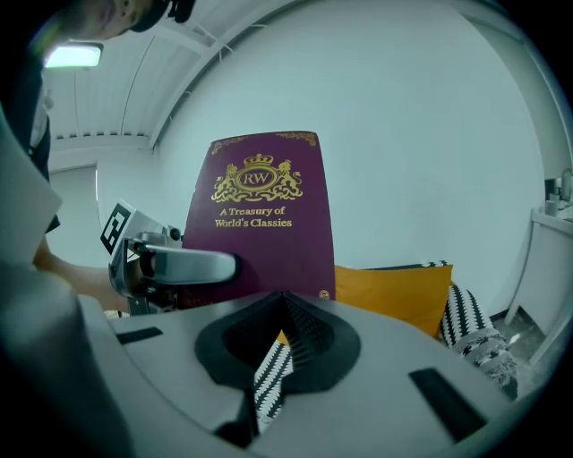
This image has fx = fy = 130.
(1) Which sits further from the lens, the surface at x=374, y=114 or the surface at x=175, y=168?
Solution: the surface at x=175, y=168
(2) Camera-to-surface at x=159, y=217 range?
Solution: 199.6cm
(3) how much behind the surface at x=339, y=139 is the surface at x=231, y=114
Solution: 25.1cm
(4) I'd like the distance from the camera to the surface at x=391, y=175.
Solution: 49.3cm
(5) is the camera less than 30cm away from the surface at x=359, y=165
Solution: no
